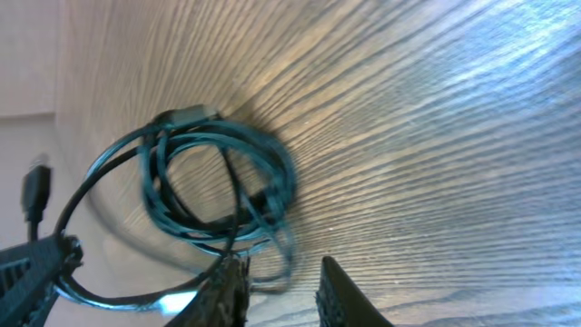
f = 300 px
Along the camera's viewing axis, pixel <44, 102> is 73.4 cm out.
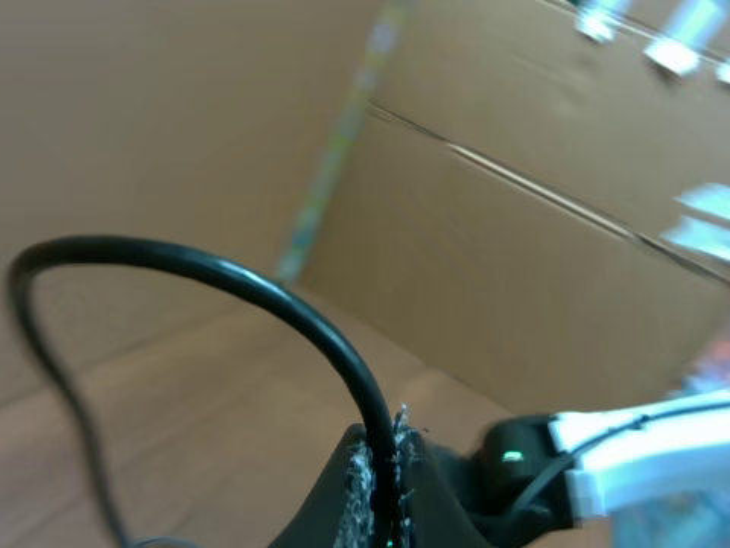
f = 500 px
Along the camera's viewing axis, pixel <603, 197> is 87.9 cm out.
